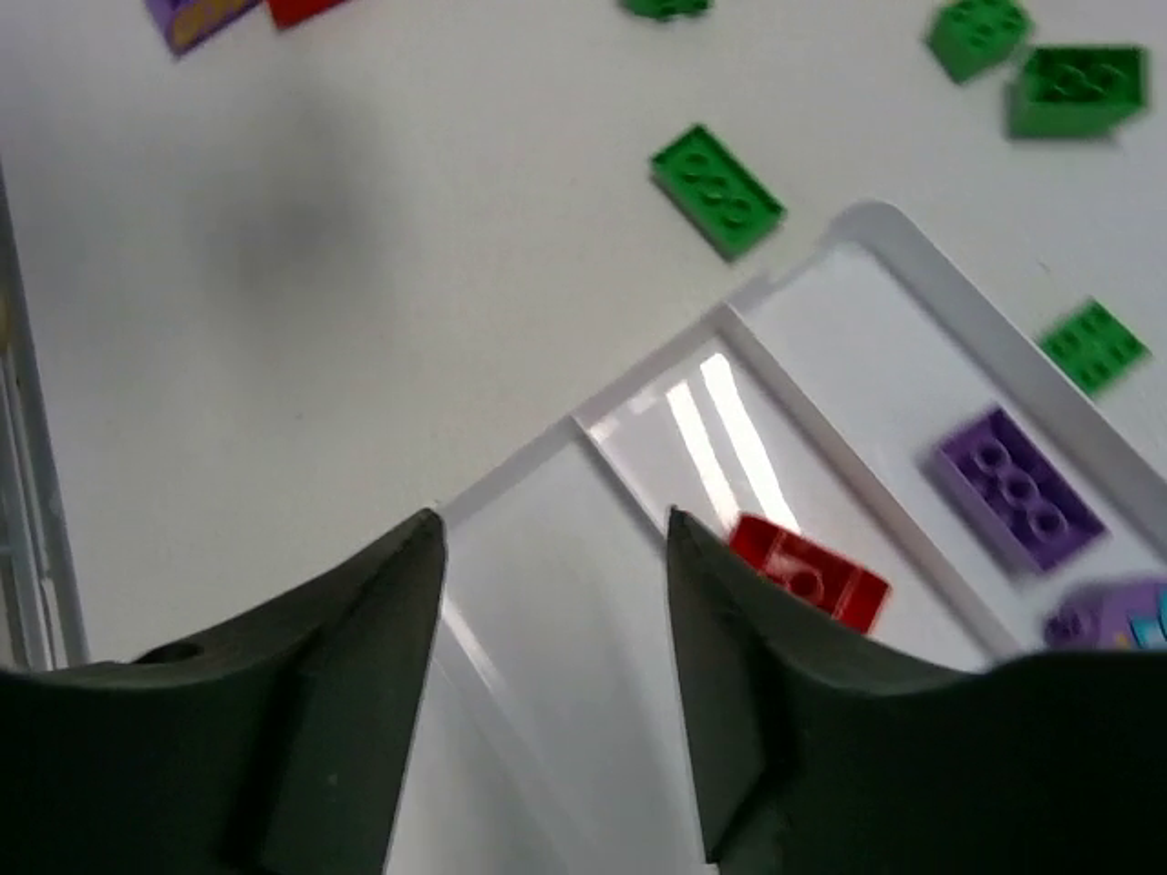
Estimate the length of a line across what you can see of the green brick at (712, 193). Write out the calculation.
Actual size ≈ 3.5 cm
Opposite edges: (688, 215), (742, 167)
Size in the image = √((742 - 688)² + (215 - 167)²) = 72 px
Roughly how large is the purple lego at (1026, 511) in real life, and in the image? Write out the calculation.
Actual size ≈ 6.3 cm
Opposite edges: (956, 430), (1067, 559)
Size in the image = √((1067 - 956)² + (559 - 430)²) = 170 px
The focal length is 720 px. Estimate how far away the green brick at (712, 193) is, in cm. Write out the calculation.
Distance from the camera = focal length × actual size / size in the image = 720 × 3.5 / 72 = 35.0 cm
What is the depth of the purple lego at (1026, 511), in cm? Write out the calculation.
Distance from the camera = focal length × actual size / size in the image = 720 × 6.3 / 170 = 26.7 cm
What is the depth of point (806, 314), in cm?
32.6
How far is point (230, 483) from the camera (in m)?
0.35
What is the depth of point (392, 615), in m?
0.11
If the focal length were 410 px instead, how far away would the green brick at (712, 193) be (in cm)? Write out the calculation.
Distance from the camera = focal length × actual size / size in the image = 410 × 3.5 / 72 = 19.9 cm
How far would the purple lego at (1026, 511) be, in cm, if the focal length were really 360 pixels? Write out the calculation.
Distance from the camera = focal length × actual size / size in the image = 360 × 6.3 / 170 = 13.3 cm
